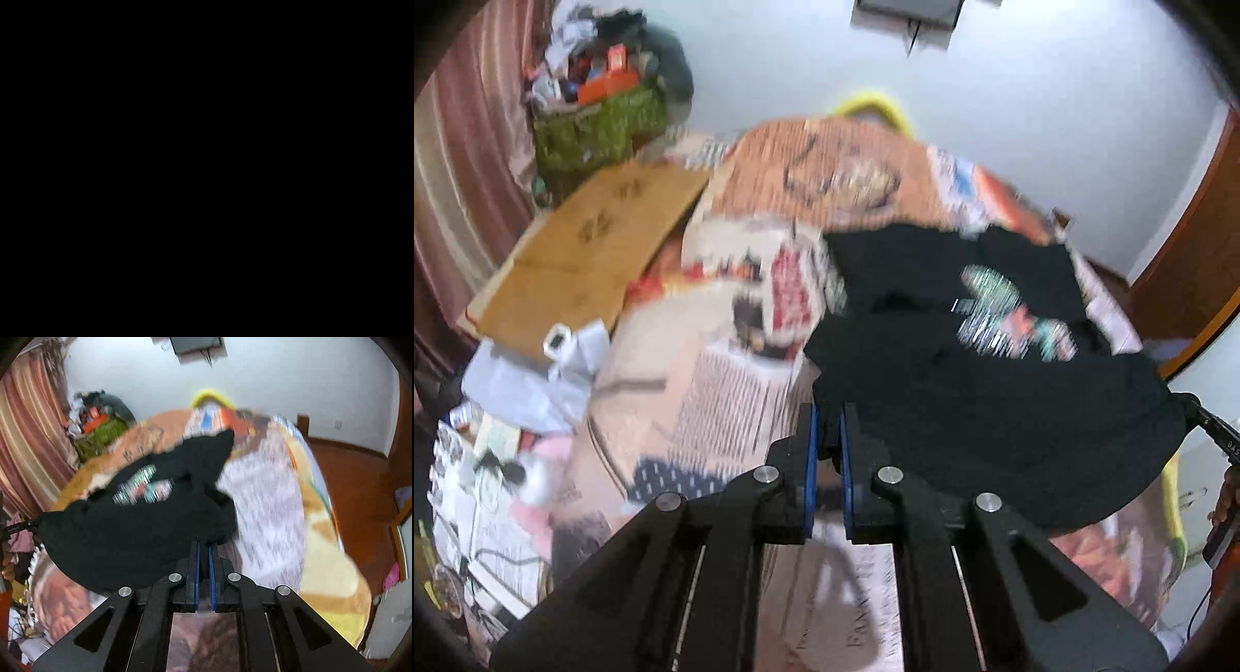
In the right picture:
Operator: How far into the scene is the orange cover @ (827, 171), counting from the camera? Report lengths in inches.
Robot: 22.1 in
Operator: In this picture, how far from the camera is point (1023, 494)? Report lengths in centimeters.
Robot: 16.8 cm
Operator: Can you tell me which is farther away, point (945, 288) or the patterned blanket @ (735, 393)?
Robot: Point (945, 288)
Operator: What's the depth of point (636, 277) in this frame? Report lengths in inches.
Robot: 16.0 in
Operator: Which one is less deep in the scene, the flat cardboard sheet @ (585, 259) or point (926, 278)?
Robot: Point (926, 278)
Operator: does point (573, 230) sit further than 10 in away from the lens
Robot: Yes
